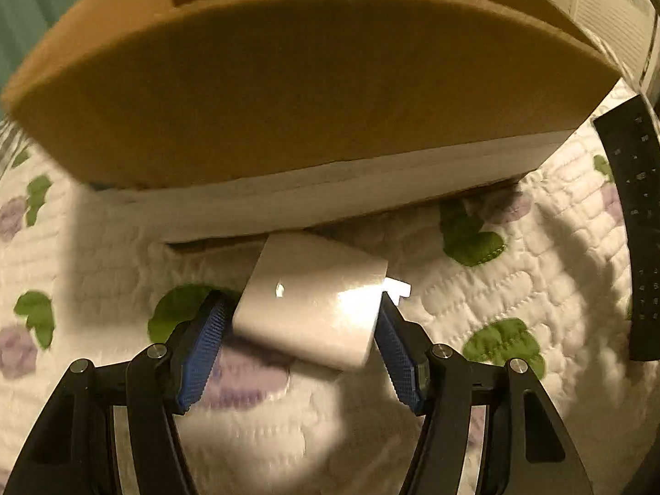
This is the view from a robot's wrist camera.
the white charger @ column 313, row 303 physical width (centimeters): 5.0
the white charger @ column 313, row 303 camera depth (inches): 3.9
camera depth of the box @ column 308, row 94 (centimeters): 5.1
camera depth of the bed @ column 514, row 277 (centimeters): 10.9
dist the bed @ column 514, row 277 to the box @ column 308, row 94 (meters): 0.134
